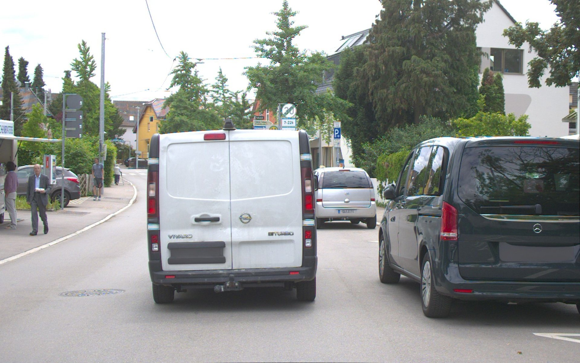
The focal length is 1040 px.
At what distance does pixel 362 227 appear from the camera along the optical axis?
27751 millimetres

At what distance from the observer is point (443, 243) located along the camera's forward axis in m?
9.98

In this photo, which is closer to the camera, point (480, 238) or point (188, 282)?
point (480, 238)

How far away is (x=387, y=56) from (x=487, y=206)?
117ft

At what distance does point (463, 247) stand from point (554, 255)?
882mm

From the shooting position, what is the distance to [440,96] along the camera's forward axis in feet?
144

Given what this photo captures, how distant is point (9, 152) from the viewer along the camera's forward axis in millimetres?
29205

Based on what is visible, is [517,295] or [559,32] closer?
[517,295]

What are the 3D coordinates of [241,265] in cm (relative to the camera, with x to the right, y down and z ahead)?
(-48, 90, 1067)

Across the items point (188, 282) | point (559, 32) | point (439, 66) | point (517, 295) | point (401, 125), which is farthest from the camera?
point (401, 125)

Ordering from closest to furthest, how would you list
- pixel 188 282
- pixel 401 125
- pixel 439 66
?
1. pixel 188 282
2. pixel 439 66
3. pixel 401 125

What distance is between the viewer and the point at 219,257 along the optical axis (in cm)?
1077

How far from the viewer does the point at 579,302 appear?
32.0 feet

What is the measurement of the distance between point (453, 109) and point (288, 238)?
34355mm

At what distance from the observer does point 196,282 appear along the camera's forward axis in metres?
10.6

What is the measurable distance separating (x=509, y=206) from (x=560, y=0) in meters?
8.05

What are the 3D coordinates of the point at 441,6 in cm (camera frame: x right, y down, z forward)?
(656, -724, 4418)

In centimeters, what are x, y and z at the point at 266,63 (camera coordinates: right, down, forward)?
(-90, -476, 4361)

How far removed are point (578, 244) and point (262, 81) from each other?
3273cm

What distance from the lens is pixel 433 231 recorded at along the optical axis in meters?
9.88

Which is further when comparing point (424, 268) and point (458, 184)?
point (424, 268)

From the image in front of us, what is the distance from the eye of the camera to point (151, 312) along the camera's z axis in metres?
11.1

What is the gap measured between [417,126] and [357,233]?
21906mm
